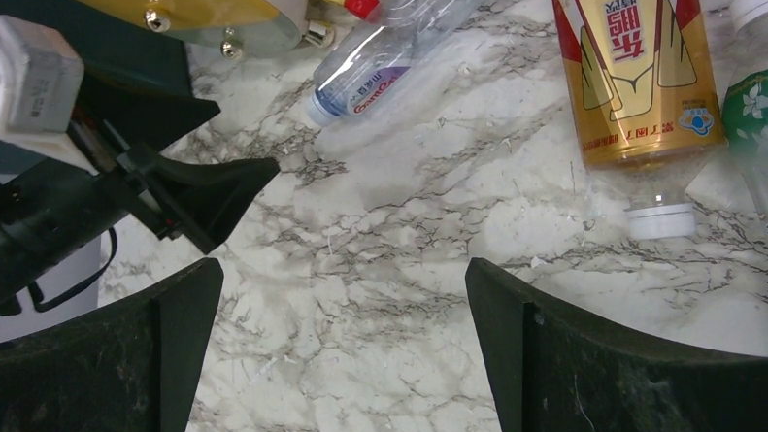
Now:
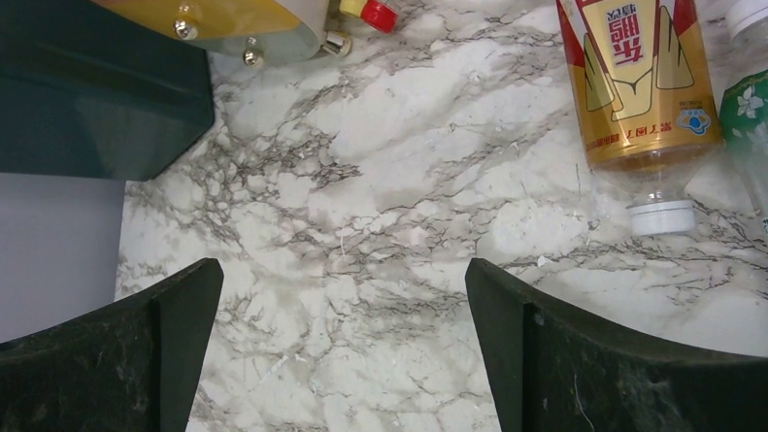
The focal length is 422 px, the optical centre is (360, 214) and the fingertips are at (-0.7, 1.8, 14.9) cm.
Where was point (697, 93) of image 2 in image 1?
[700, 91]
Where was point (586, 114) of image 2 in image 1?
[583, 112]
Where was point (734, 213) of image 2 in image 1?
[734, 213]
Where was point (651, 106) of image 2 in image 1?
[652, 105]
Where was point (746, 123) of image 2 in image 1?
[752, 124]
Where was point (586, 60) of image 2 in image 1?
[583, 55]
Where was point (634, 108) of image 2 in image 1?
[634, 107]
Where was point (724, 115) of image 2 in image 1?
[728, 113]
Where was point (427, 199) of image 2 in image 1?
[416, 197]
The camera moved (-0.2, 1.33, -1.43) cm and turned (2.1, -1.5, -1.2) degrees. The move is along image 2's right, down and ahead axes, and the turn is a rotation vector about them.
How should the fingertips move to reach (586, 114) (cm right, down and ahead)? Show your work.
In image 1: (583, 112)
Lens distortion: small
With the camera's turn undone = (583, 112) rotated by (-2.1, 1.5, 1.2) degrees = (597, 132)
Parallax in y = 132 - 114 = 18 px
Pixels from centre = 132 - 214 = -82 px
Depth = (focal length × move down - pixels from centre × move ahead) / parallax = (422 × 1.33 - (-82) × (-1.43)) / 18 = (561.26 - 117.26) / 18 = 444 / 18 = 24.7 cm
Right of the camera ≈ 13.4 cm
Down from the camera ≈ -5.9 cm
Offset = (right, down, depth) - fingertips = (13.4, -5.9, 24.7) - (-0.7, 1.8, 14.9) = (14.1, -7.7, 9.8) cm
Between the fingers? no
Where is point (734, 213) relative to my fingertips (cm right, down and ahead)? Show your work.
In image 1: (734, 213)
Lens distortion: small
With the camera's turn undone = (734, 213) rotated by (-2.1, 1.5, 1.2) degrees = (754, 237)
Parallax in y = 237 - 213 = 24 px
Pixels from centre = 237 - 214 = 23 px
Depth = (focal length × move down - pixels from centre × move ahead) / parallax = (422 × 1.33 - 23 × (-1.43)) / 24 = (561.26 - (-32.89)) / 24 = 594.15 / 24 = 24.8 cm
Right of the camera ≈ 22.3 cm
Down from the camera ≈ -0.1 cm
Offset = (right, down, depth) - fingertips = (22.3, -0.1, 24.8) - (-0.7, 1.8, 14.9) = (23.0, -1.9, 9.9) cm
Between the fingers? no
